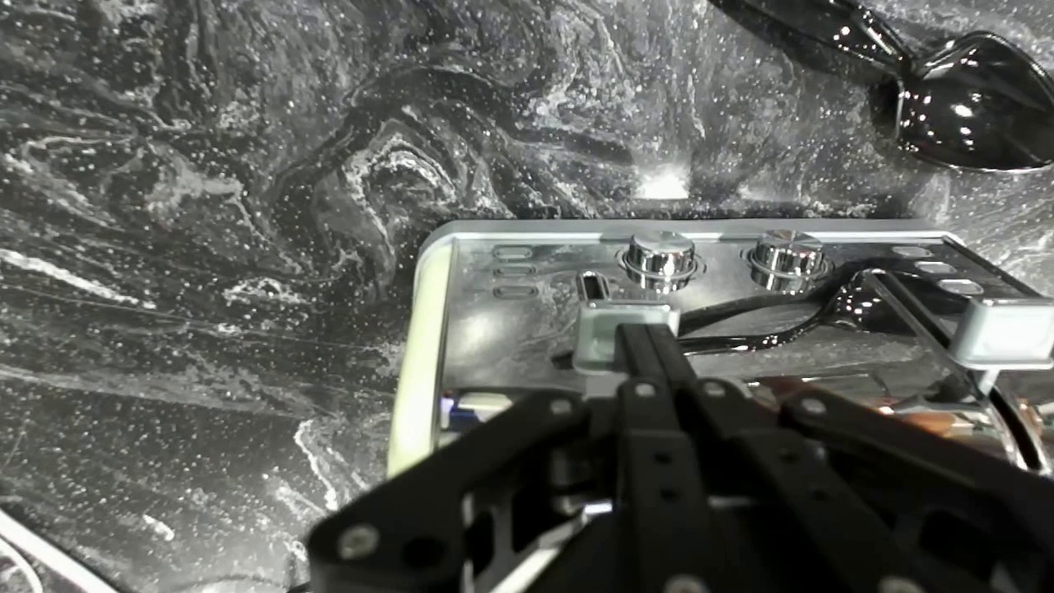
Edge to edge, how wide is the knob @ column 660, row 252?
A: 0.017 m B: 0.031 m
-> B
